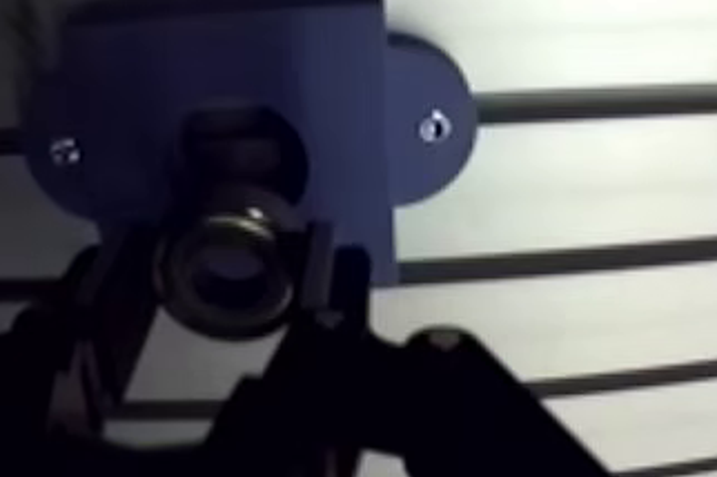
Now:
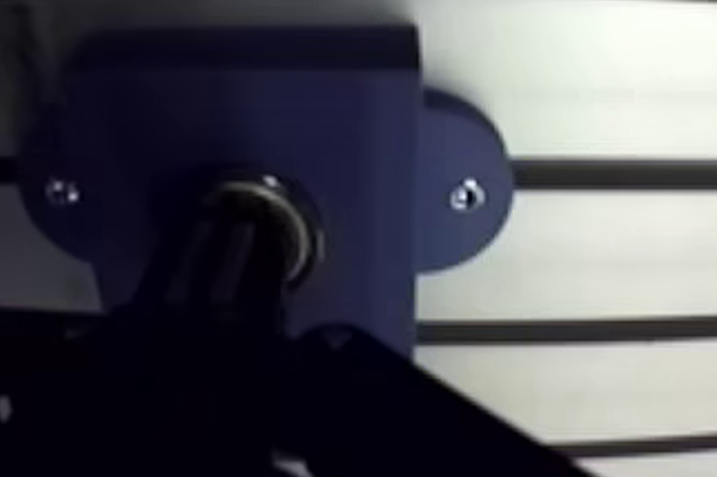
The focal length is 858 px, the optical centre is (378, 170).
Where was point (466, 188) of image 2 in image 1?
[434, 120]
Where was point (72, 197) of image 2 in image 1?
[73, 156]
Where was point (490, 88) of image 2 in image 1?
[451, 29]
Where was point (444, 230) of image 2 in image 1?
[415, 162]
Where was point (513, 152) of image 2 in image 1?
[475, 88]
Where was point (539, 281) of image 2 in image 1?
[510, 213]
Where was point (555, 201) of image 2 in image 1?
[517, 134]
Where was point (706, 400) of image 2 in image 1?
[681, 326]
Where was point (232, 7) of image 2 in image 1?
out of view
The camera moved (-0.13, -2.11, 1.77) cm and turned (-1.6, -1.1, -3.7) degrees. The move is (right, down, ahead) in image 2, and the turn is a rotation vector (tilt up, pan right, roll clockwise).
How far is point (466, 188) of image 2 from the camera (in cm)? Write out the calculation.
In image 1: (434, 120)
Lens distortion: small
Without the rotation = (434, 120) rotated by (1.6, 1.1, 3.7) degrees = (455, 100)
Parallax in y = 100 − 188 = -88 px
Pixels from centre = 100 − 170 = -70 px
Depth = (focal length × move down − pixels from centre × move ahead) / parallax = (858 × (-2.11) − (-70) × 1.77) / (-88) = (-1810.38 − (-123.9)) / (-88) = -1686.48 / (-88) = 19.2 cm
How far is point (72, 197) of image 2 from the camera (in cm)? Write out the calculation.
In image 1: (73, 156)
Lens distortion: too large to triangulate
Depth ≈ 19.7 cm
